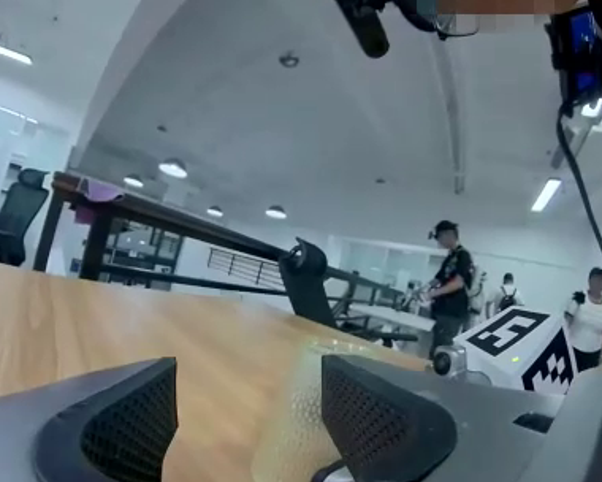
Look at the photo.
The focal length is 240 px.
Say how far the spot at pixel (213, 405) is from the spot at pixel (119, 154). Use m. About 6.86 m
Say how far the spot at pixel (116, 235) is from the spot at pixel (330, 113). Use m. About 5.69 m
Say how far the spot at pixel (407, 189) is from the spot at pixel (312, 271). Use m. About 4.92 m
How much distance separates the camera from the spot at pixel (312, 271) in m? About 1.24 m
What's the distance from my viewpoint to the spot at pixel (213, 405) in m? About 0.22 m
Check whether the distance from the camera to the spot at pixel (292, 200) is below 8 m. Yes
